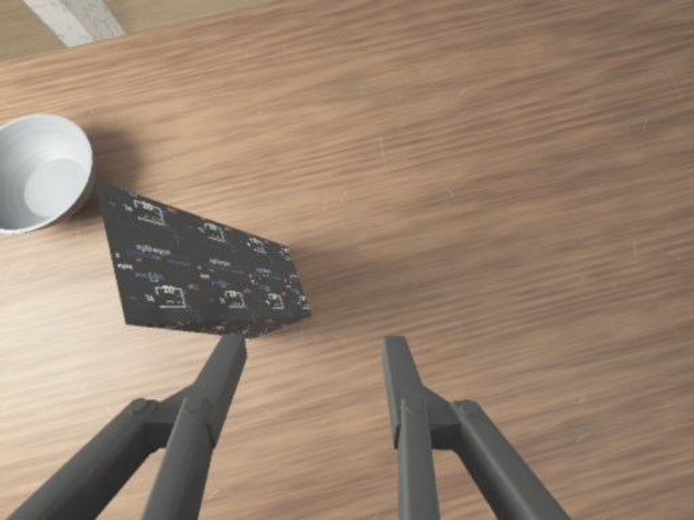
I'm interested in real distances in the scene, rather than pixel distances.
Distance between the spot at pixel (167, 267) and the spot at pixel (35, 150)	32.6 cm
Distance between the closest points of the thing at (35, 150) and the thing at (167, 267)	15.0 cm
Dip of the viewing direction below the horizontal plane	75 deg
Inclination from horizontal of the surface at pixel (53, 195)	0 deg
